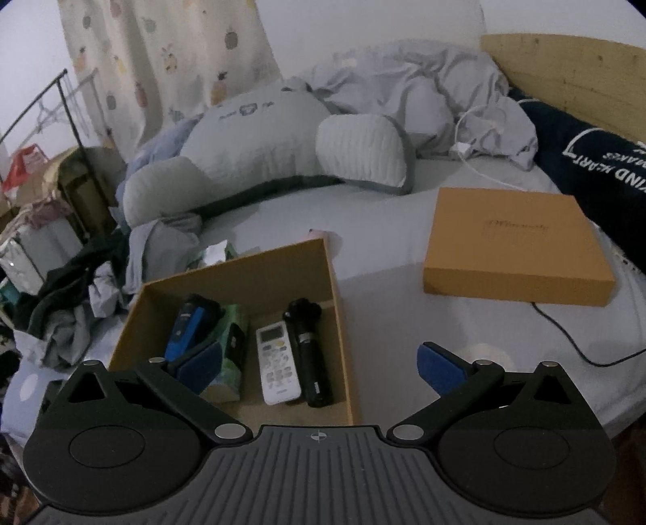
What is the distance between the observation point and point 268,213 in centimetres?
71.7

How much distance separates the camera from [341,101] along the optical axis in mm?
852

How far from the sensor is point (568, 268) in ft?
0.967

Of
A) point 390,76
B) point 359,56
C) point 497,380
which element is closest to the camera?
point 497,380

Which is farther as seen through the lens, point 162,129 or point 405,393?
point 162,129

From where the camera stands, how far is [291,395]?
0.312 metres

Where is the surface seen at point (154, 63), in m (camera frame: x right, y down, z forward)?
(-0.786, -0.985, 1.031)

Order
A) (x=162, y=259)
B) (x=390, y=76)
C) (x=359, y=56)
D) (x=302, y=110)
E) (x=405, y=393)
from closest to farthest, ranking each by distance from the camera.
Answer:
(x=405, y=393), (x=162, y=259), (x=302, y=110), (x=390, y=76), (x=359, y=56)

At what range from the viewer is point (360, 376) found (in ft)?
1.087

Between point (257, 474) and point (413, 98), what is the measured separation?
0.936m

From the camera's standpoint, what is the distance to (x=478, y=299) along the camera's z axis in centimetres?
36.4

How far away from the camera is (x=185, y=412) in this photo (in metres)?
0.062

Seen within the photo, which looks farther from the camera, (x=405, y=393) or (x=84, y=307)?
(x=84, y=307)

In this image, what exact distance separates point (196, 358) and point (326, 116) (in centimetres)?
71.4

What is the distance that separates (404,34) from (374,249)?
3.796ft

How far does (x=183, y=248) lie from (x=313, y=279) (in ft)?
1.016

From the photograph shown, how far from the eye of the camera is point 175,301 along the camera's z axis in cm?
41.1

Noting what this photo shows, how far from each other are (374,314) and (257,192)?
1.637ft

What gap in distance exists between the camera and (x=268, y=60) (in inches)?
43.09

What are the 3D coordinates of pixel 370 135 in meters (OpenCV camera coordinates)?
(0.107, -0.287, 0.596)

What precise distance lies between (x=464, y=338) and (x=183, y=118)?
1461mm

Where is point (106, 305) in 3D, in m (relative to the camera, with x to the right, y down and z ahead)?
(-0.421, 0.070, 0.489)

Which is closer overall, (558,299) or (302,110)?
(558,299)
